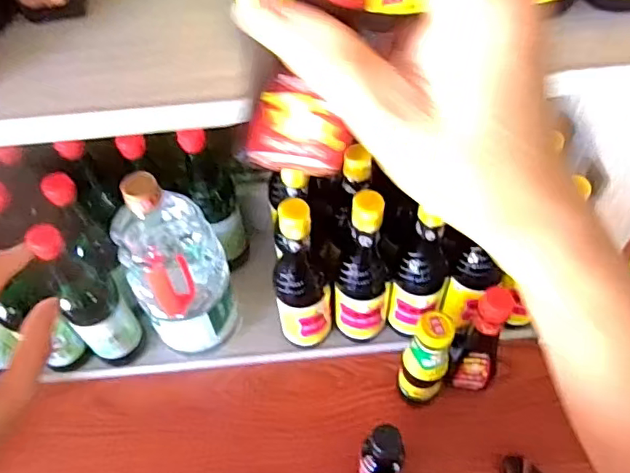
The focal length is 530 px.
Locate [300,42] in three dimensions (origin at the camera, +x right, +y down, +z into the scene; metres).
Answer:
(-0.004, -0.059, 0.161)

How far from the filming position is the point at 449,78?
16.3 cm

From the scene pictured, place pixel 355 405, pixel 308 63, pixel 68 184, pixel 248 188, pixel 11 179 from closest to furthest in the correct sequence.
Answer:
pixel 308 63, pixel 68 184, pixel 11 179, pixel 355 405, pixel 248 188

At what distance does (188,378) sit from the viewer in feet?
2.315

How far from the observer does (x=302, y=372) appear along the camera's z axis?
71.5cm

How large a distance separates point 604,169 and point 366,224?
0.247 meters

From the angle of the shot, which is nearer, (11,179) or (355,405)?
(11,179)

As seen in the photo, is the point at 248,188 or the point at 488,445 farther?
the point at 248,188

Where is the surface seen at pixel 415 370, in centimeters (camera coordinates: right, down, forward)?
(11.5, 15.2, 60.5)

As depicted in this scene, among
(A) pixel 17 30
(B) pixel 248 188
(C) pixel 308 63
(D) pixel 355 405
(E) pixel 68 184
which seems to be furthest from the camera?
(B) pixel 248 188

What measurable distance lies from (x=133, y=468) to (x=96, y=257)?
25.9 centimetres

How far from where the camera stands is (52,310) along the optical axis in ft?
1.017

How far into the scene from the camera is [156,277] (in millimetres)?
554

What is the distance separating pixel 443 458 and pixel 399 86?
0.593 metres

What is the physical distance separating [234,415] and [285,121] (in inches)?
21.38

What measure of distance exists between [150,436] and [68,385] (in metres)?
0.129

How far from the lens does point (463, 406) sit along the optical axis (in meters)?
0.671

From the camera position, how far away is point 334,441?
0.666 meters

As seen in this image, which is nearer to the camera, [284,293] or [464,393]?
[284,293]

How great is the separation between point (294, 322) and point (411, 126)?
0.499 m

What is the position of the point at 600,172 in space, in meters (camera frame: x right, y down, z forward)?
(0.294, -0.066, 0.546)

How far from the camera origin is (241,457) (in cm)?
65.4

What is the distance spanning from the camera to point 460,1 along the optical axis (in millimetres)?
153
